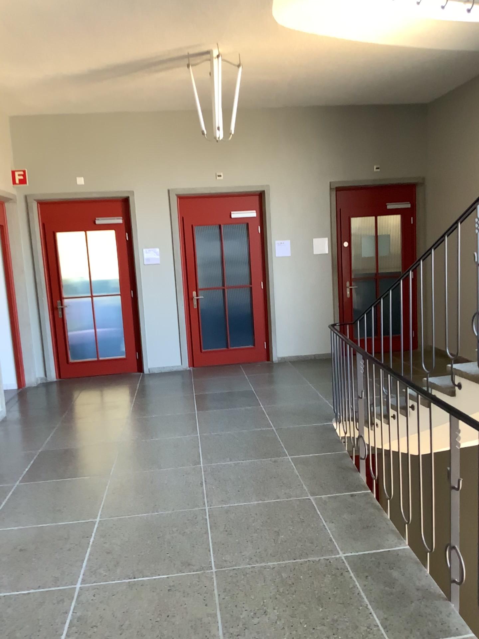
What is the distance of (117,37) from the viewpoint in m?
4.38

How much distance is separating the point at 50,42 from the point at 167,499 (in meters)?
3.74

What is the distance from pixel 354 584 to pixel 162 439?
7.99 feet

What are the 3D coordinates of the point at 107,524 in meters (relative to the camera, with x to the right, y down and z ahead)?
(-0.80, 1.29, 3.23)

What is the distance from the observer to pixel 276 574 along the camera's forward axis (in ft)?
8.73

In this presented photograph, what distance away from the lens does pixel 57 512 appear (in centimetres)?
342

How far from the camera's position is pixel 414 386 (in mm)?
3059

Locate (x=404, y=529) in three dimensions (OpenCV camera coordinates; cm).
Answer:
(89, 117, 286)

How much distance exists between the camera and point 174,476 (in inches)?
152

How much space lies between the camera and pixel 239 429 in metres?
4.83

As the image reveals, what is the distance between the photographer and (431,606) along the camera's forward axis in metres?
2.38

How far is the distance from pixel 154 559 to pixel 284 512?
0.86 meters

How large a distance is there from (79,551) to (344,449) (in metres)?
2.12

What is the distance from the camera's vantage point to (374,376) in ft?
12.2

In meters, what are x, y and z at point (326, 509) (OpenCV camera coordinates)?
(0.55, 1.22, 3.29)

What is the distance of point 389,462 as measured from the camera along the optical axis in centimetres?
313
